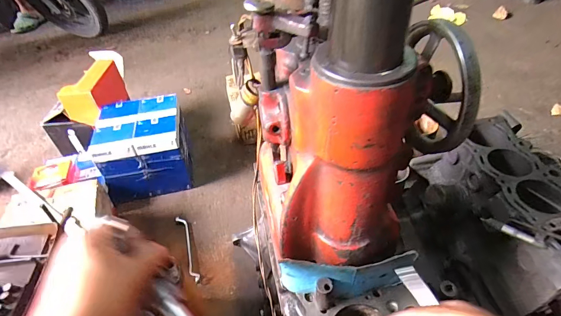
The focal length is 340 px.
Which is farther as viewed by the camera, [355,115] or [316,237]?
[316,237]

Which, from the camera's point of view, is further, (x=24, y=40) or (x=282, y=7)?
(x=24, y=40)

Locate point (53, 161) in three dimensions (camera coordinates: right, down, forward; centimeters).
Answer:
(-68.6, 1.2, 101.5)

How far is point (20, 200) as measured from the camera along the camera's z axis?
84.3cm

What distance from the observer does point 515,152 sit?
74.4cm

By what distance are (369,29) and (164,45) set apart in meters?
1.844

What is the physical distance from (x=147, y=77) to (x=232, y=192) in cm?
88.4

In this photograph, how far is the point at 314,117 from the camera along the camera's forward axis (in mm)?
316

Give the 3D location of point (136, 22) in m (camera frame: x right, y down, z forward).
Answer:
(-0.912, -0.860, 2.131)

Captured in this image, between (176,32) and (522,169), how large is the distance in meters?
1.886

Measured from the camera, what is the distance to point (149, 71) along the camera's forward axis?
5.406ft

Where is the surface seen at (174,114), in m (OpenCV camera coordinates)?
(-0.323, -0.132, 1.025)

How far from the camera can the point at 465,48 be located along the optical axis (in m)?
0.337

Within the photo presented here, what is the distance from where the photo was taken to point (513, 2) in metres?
2.163

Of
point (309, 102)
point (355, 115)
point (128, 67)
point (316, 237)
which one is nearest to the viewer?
point (355, 115)

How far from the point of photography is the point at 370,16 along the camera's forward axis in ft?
0.828

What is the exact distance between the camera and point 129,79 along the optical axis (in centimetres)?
159.1

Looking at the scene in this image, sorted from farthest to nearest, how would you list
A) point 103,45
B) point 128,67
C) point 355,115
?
point 103,45 > point 128,67 > point 355,115

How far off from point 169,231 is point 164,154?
22.1 cm

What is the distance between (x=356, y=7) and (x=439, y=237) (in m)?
0.775

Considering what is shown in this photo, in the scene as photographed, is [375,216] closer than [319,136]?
No

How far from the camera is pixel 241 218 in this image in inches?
38.88

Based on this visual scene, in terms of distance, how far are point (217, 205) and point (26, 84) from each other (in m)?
1.282
